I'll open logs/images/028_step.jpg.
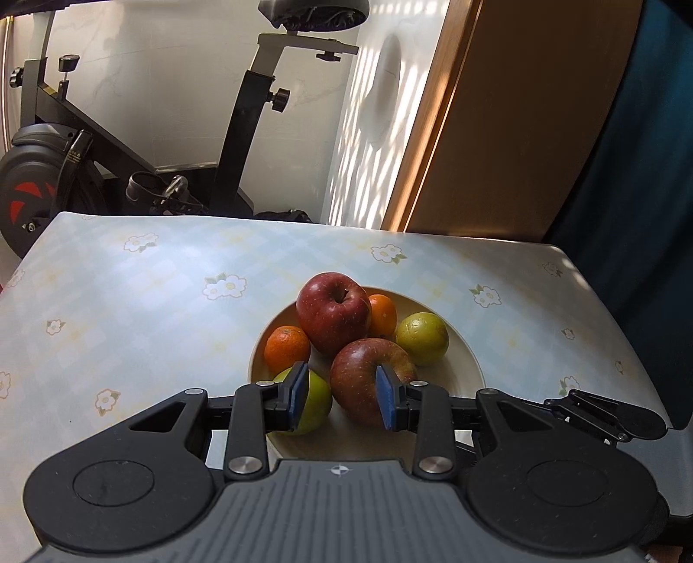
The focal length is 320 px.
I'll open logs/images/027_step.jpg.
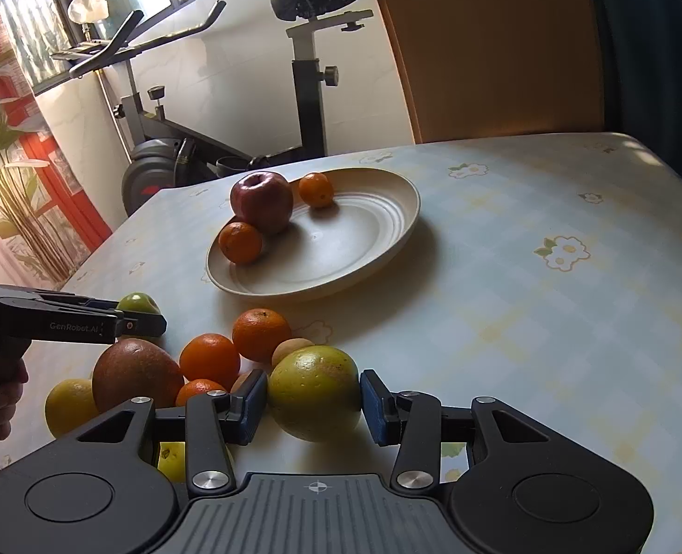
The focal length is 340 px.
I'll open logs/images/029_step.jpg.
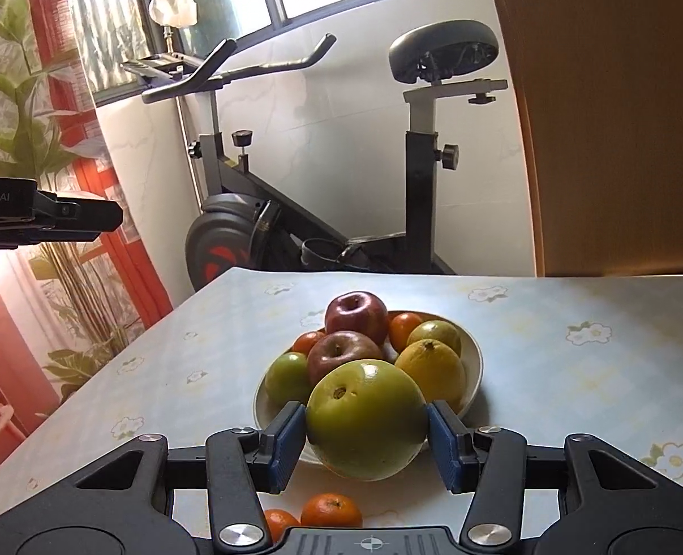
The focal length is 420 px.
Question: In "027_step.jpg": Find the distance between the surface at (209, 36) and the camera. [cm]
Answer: 91.7 centimeters

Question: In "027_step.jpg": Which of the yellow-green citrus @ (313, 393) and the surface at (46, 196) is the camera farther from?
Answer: the surface at (46, 196)

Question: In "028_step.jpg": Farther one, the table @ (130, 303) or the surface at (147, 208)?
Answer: the surface at (147, 208)

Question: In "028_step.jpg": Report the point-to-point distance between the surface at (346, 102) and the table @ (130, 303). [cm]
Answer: 80.3 centimeters

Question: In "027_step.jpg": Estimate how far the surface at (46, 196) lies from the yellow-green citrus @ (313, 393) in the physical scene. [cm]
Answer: 94.7 centimeters

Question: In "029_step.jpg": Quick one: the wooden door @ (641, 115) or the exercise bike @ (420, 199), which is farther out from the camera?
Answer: the exercise bike

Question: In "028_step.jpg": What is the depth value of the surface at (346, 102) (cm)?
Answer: 80.9 centimeters

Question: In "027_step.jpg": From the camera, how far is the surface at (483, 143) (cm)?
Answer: 40.2 centimeters

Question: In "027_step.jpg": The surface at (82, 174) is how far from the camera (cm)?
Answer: 100.7 centimeters

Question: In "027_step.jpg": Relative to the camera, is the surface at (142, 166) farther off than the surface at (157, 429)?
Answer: yes

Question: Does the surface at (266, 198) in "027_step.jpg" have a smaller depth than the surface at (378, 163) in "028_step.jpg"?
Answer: yes

